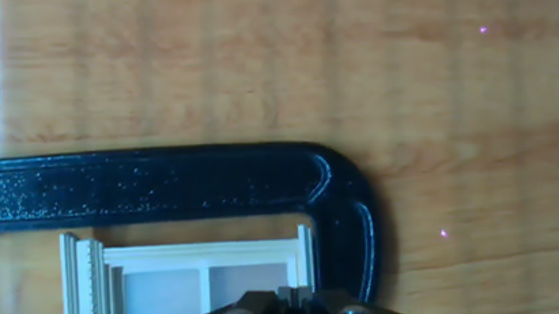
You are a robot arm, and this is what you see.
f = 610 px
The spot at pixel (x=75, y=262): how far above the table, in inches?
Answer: Its height is 0.8in.
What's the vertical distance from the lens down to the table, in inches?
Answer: It's 15.5in up.
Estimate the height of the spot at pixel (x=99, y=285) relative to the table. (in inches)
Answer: Its height is 0.7in.
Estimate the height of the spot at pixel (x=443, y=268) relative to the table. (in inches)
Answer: Its height is 0.0in.
